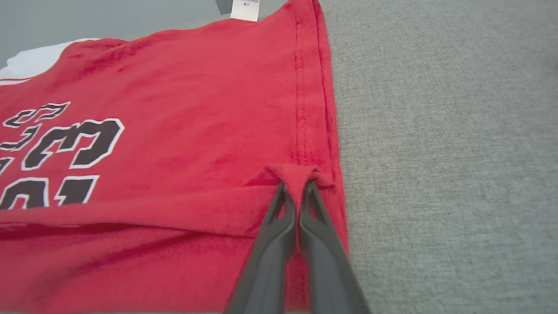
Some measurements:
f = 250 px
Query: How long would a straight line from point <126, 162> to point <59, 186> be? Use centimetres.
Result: Approximately 4.6 cm.
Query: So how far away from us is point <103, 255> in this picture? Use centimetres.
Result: Approximately 12.3 cm.
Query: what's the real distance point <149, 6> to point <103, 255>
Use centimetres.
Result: Approximately 62.6 cm.
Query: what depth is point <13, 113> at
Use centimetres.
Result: Approximately 23.7 cm.
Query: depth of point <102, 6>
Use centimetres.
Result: Approximately 57.7 cm.
